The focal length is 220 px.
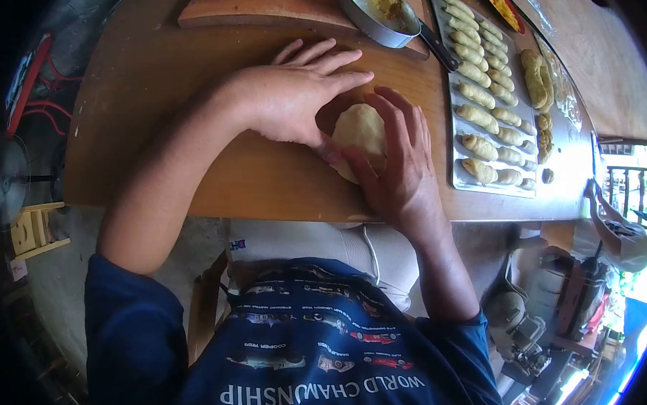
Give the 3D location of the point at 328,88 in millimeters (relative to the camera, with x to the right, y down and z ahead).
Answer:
(4, -110, 196)

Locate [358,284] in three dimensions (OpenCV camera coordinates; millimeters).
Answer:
(54, 128, 333)

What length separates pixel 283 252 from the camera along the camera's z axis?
0.439m

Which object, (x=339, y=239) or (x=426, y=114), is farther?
(x=339, y=239)

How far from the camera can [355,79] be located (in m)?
0.223

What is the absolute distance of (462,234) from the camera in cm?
126.9

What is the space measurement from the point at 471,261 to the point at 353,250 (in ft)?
4.478

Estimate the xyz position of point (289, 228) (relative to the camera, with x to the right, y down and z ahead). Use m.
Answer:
(-0.074, 0.055, 0.479)

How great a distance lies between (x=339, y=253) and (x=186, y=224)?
2.961 ft

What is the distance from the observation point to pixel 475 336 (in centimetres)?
24.0

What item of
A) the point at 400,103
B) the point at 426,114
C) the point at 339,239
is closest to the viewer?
the point at 400,103

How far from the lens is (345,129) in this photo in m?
0.255

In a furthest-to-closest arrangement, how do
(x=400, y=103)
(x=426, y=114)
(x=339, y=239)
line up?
(x=339, y=239) → (x=426, y=114) → (x=400, y=103)

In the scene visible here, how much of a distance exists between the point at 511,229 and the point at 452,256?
1898mm

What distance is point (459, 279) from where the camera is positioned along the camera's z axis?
25.8cm

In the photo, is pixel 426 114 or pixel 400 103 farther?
pixel 426 114

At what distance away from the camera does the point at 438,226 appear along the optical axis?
0.222 meters

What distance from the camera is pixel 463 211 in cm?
31.2

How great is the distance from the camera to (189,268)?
3.250 ft

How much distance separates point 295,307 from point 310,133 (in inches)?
7.57

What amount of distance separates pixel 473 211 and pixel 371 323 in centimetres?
25.0

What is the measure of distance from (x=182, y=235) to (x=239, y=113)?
1.101 metres
